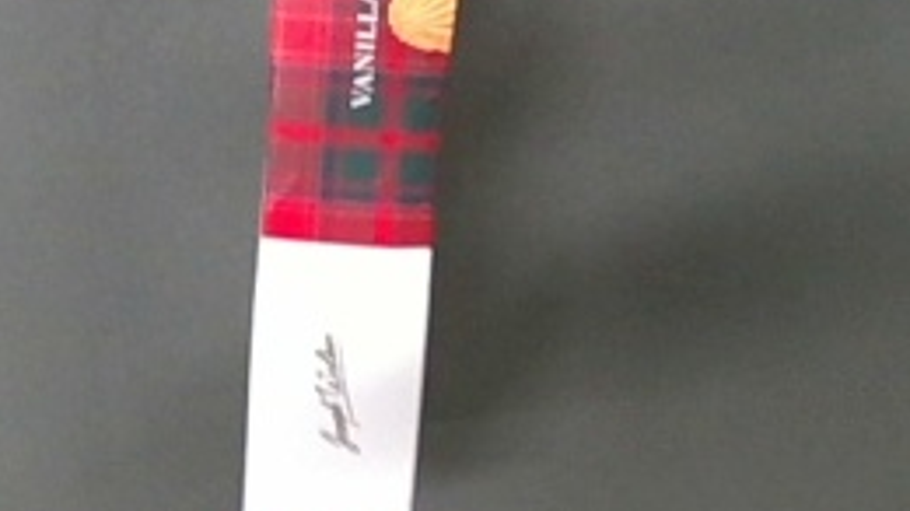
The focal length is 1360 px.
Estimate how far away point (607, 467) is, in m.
0.43
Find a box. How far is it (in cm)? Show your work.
Pixel: (362, 113)
Edge pixels: (266, 119), (440, 130)
Size in pixels = sqrt((440 - 266)**2 + (130 - 119)**2) = 174 px
Real size ~ 3.9 cm
Distance from the camera = focal length * real size / size in pixels = 1360 * 3.9 / 174 = 30.5 cm
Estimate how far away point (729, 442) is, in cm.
43.4
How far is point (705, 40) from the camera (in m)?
0.39
